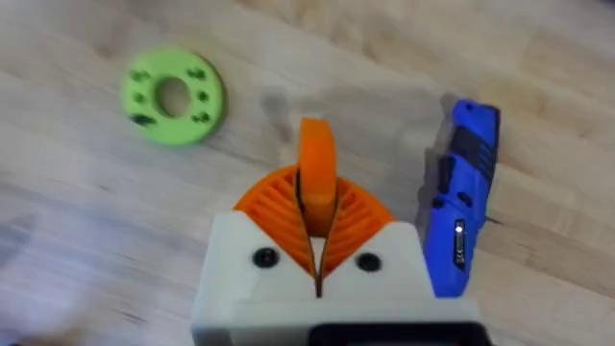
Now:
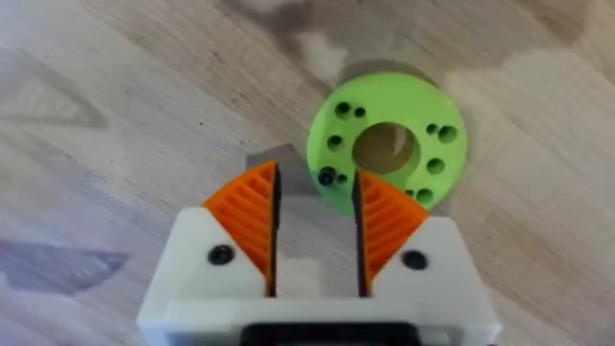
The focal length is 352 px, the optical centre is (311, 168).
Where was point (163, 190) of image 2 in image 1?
[45, 165]
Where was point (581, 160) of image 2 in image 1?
[299, 75]
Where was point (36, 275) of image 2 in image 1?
out of view
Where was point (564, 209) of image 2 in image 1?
[303, 108]
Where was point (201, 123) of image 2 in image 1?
[59, 112]
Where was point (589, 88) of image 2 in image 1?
[282, 32]
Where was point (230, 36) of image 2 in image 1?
[64, 53]
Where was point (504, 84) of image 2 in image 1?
[234, 41]
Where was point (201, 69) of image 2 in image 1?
[51, 78]
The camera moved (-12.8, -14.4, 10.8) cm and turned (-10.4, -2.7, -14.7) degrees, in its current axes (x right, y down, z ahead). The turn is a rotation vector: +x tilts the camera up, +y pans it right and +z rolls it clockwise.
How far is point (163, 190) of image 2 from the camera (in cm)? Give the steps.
Match in image 1: (45, 165)
Lens distortion: small
Corrected for the turn = (45, 165) rotated by (10.4, 2.7, 14.7) degrees = (79, 36)
Shift in y = 36 - 190 = -154 px
Pixels from centre = 36 - 168 = -132 px
Depth = (focal length * move down - pixels from centre * move ahead) / shift = (352 * (-14.4) - (-132) * 10.8) / (-154) = (-5068.8 - (-1425.6)) / (-154) = -3643.2 / (-154) = 23.7 cm
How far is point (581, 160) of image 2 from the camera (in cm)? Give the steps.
Match in image 1: (299, 75)
Lens distortion: small
Corrected for the turn = (299, 75) rotated by (10.4, 2.7, 14.7) degrees = (349, 5)
Shift in x = 349 - 581 = -232 px
Pixels from centre = 349 - 311 = 38 px
Depth = (focal length * move right - pixels from centre * move ahead) / shift = (352 * (-12.8) - 38 * 10.8) / (-232) = (-4505.6 - 410.4) / (-232) = -4916 / (-232) = 21.2 cm
